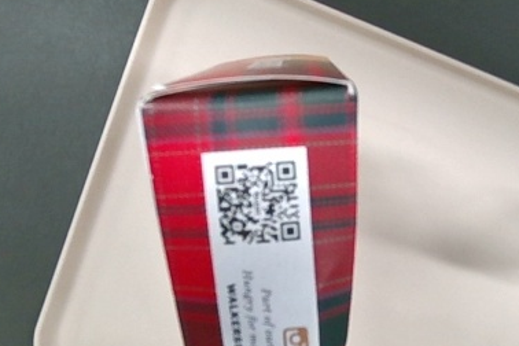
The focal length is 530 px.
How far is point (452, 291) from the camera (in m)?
0.35
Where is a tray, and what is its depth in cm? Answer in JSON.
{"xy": [475, 198], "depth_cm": 34.3}
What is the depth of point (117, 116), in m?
0.31
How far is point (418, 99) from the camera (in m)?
0.33
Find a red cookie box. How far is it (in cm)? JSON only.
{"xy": [261, 264], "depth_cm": 9.8}
